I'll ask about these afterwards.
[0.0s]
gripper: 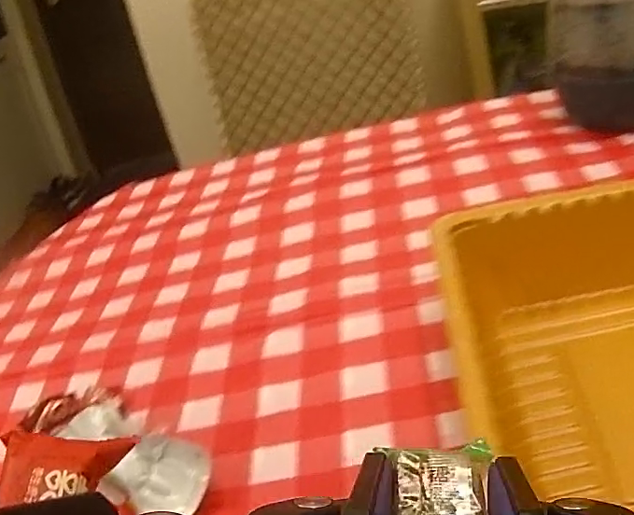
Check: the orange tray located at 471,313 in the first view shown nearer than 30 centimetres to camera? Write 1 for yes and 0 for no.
0
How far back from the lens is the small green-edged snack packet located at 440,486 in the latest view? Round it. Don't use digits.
Thirteen centimetres.
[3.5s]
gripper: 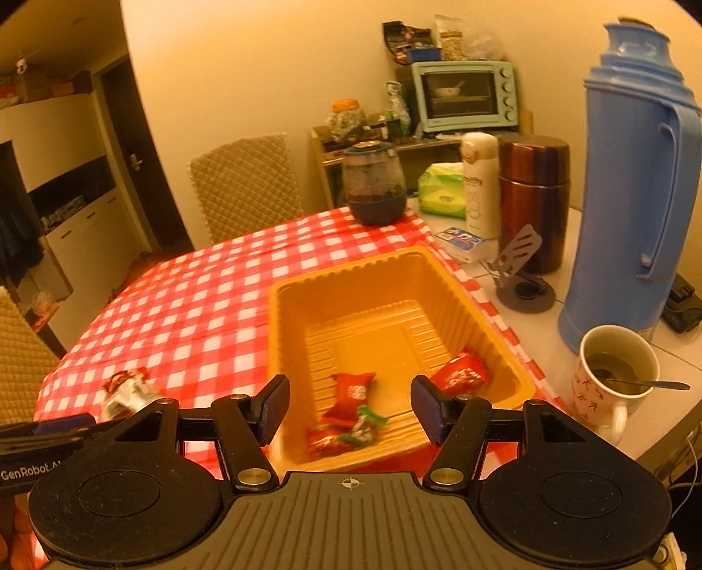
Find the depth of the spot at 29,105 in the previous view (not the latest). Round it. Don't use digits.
Three hundred fifteen centimetres.
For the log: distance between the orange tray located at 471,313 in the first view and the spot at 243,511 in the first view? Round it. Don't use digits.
Sixteen centimetres.
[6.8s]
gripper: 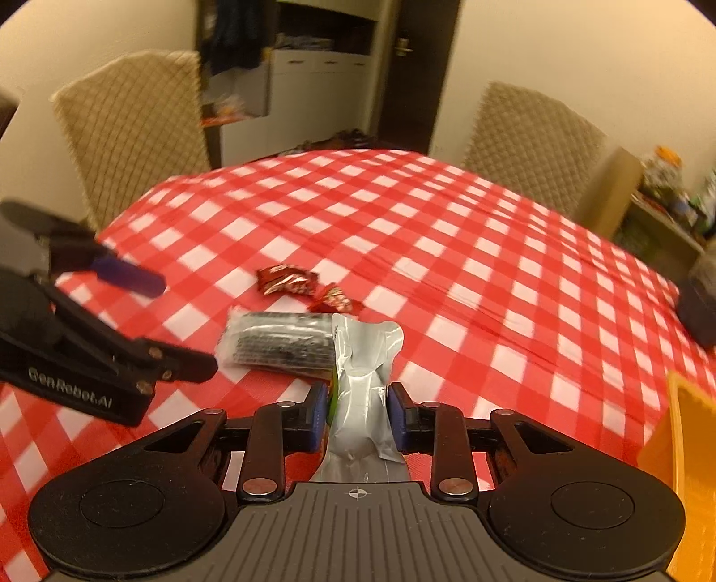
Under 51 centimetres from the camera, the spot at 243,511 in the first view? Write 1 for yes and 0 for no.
1
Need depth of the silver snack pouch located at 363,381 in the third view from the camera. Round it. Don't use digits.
Fourteen centimetres.
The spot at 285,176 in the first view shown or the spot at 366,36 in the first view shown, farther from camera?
The spot at 366,36 in the first view shown.
